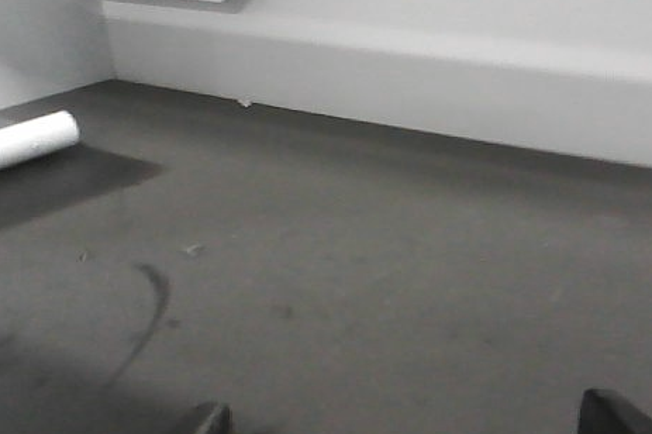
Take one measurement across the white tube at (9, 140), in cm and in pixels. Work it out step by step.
True size ~ 3.6 cm
Opposite edges: (5, 127), (16, 162)
Size in pixels = sqrt((16 - 5)**2 + (162 - 127)**2) = 37 px
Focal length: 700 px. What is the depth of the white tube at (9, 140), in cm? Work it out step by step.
Distance from the camera = focal length * true size / size in pixels = 700 * 3.6 / 37 = 68.1 cm
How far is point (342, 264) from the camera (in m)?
0.560
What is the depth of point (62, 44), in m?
0.987
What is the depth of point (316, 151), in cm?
78.7
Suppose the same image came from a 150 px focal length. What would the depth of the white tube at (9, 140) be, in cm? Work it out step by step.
Distance from the camera = focal length * true size / size in pixels = 150 * 3.6 / 37 = 14.6 cm
